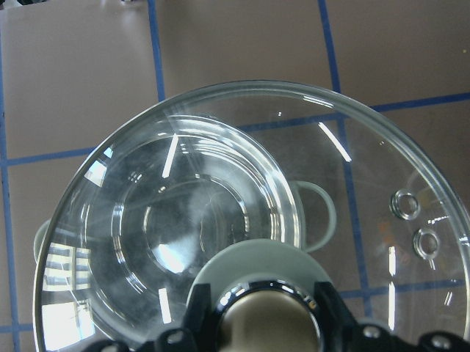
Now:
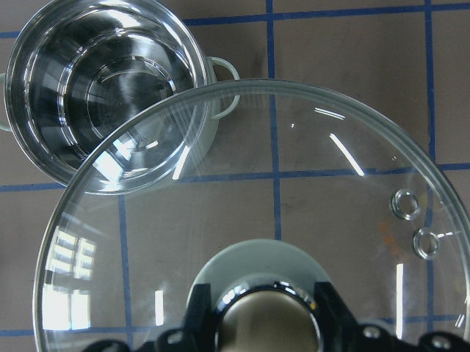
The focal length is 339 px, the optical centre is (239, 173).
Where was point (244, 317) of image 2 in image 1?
moved
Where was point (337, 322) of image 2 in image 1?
on the gripper
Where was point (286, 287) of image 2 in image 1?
moved
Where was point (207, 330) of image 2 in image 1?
on the gripper
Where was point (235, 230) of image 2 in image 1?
out of view
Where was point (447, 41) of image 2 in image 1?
out of view
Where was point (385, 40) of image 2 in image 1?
out of view
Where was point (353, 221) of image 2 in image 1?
out of view
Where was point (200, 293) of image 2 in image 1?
on the gripper
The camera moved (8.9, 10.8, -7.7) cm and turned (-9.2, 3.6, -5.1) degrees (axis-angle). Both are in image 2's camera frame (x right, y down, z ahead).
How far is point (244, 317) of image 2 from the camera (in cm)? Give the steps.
Same point in image 1: it moved, so can't triangulate
Depth by eye ≈ 13.2 cm
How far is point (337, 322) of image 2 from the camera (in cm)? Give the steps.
Same point in image 1: it moves with the camera, so can't triangulate
Depth by eye ≈ 12.2 cm
